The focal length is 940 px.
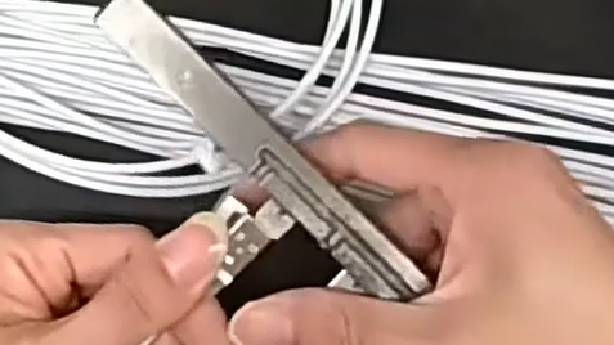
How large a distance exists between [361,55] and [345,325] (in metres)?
0.121

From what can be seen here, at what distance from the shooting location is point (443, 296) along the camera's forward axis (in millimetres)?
286

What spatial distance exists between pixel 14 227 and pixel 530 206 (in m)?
0.152

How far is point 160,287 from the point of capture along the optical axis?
0.935 feet

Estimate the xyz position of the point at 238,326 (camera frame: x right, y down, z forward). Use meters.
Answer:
(-0.021, 0.046, 0.287)

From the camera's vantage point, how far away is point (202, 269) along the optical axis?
0.944 feet

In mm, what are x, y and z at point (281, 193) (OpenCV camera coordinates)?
(-8, 6, 292)

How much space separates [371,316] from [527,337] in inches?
1.66

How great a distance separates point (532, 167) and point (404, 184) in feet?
0.116

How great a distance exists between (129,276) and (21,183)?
9.3 centimetres

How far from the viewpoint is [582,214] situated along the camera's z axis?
280 millimetres

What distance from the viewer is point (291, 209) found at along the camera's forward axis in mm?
292

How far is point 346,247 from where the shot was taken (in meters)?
0.294

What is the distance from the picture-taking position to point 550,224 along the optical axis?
27.5cm

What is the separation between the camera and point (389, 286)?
0.295 meters

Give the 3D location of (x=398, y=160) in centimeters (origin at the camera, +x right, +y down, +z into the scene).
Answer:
(2.6, -0.4, 28.9)

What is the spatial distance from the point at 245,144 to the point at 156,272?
0.047m

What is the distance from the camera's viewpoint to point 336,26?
36.6 cm
